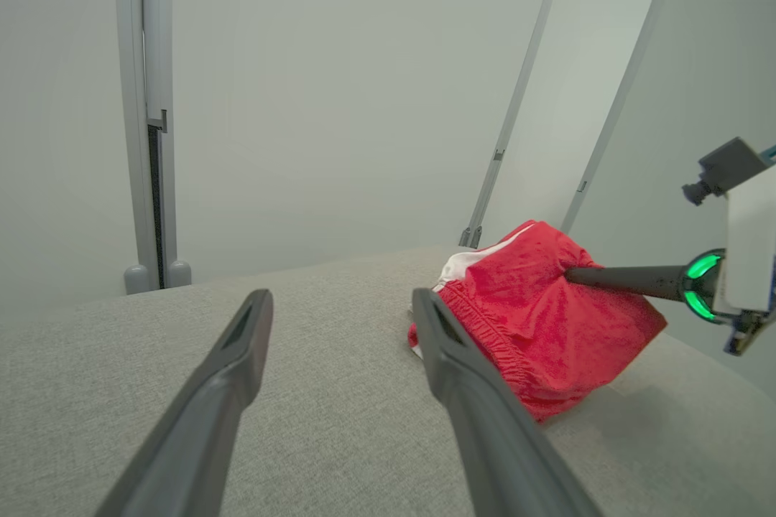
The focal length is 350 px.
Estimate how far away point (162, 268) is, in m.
0.668
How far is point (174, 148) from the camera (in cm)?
57.5
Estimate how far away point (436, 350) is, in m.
0.083
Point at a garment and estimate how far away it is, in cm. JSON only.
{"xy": [559, 331], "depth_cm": 25.6}
